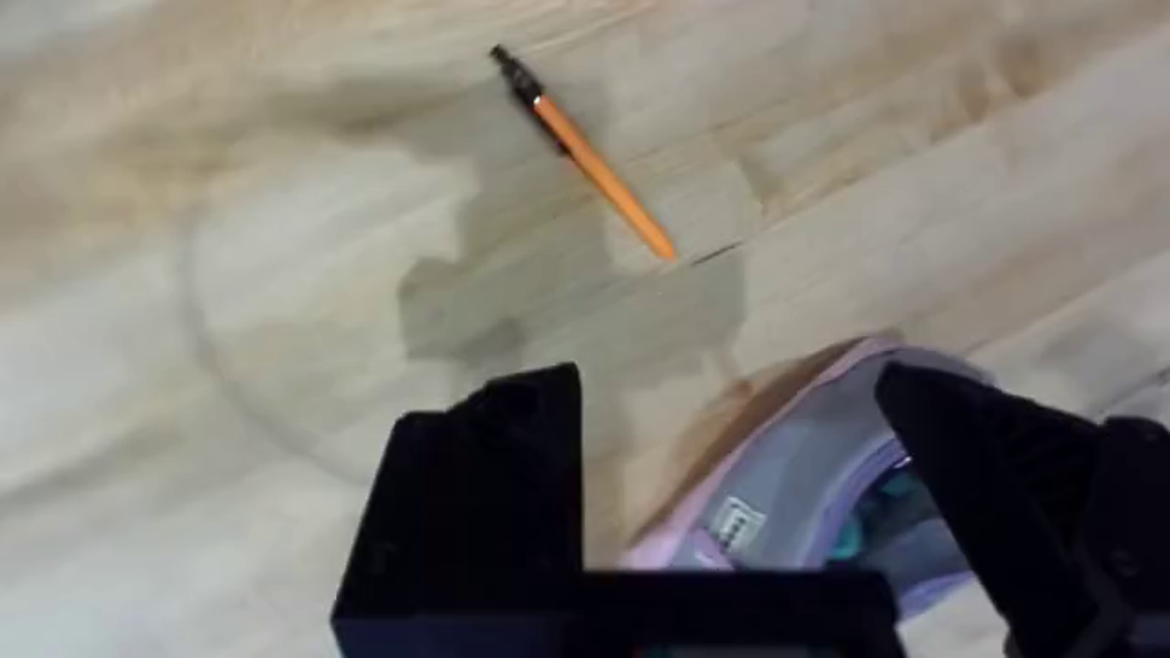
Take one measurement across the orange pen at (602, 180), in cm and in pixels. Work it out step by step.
Real size ~ 14.5 cm
Edges: (493, 49), (669, 259)
Size in the image = sqrt((669 - 493)**2 + (259 - 49)**2) = 274 px
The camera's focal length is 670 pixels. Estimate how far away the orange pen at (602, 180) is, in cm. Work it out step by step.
Distance from the camera = focal length * real size / size in the image = 670 * 14.5 / 274 = 35.5 cm
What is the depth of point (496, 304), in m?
0.36
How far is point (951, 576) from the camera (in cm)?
35.1
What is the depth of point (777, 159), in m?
0.39
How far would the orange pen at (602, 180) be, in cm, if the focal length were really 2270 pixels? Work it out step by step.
Distance from the camera = focal length * real size / size in the image = 2270 * 14.5 / 274 = 120.1 cm
